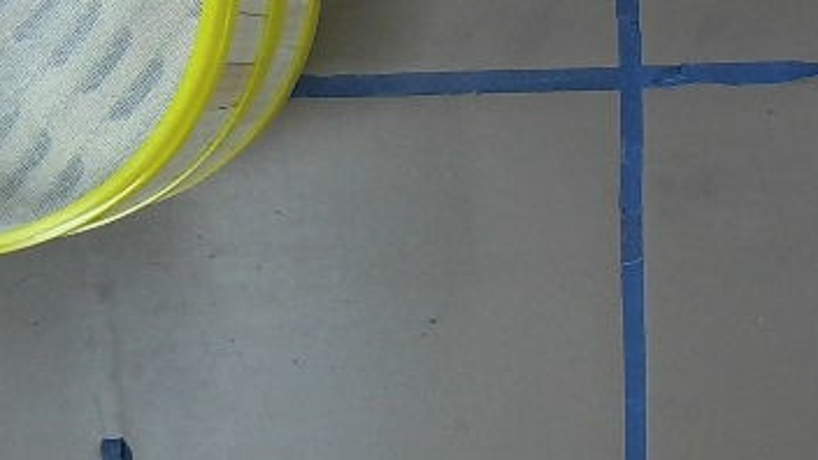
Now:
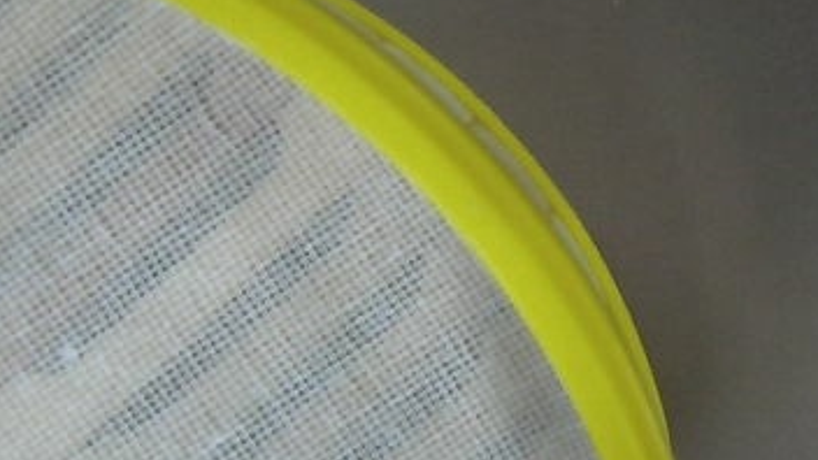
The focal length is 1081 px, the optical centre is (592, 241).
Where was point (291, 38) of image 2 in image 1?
out of view
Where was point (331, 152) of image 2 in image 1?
out of view
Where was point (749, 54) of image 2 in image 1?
out of view
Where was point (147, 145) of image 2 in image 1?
out of view
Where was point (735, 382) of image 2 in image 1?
out of view
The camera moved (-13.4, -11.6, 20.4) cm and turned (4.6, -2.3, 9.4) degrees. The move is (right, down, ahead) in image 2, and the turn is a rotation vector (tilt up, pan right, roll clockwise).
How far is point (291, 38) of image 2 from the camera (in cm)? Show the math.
In image 1: out of view, so can't triangulate
Depth ≈ 11.5 cm
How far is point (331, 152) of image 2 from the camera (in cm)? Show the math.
In image 1: out of view, so can't triangulate
Depth ≈ 16.3 cm
